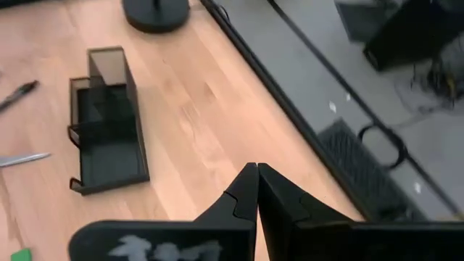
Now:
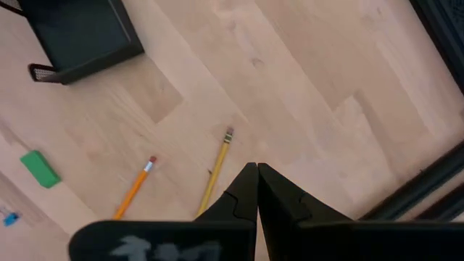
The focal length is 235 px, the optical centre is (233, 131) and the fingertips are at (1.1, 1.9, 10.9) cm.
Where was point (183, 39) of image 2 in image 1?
[179, 177]
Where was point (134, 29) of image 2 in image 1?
[147, 166]
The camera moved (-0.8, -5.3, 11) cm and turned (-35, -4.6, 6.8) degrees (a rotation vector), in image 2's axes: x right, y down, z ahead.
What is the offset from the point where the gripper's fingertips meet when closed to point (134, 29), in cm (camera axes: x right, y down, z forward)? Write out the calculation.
In image 1: (147, 166)
Lens distortion: small
Corrected for the turn = (147, 166) rotated by (35, 4.6, -6.8) degrees = (158, 25)
Shift in x = 158 - 134 = 24 px
Pixels from centre = 158 - 233 = -75 px
Depth = (focal length * move right - pixels from centre * move ahead) / shift = (235 * (-0.8) - (-75) * 11) / 24 = (-188 - (-825)) / 24 = 637 / 24 = 26.5 cm
Right of the camera = (x - centre x) * depth / focal length = (134 - 233) * 26.5 / 235 = -11.2 cm
Down from the camera = (y - centre y) * depth / focal length = (29 - 131) * 26.5 / 235 = -11.5 cm
From the fingertips = (right, down, depth) - fingertips = (-11.2, -11.5, 26.5) - (1.1, 1.9, 10.9) = (-12.3, -13.4, 15.6) cm
Would closing now pinch that exact spot? no
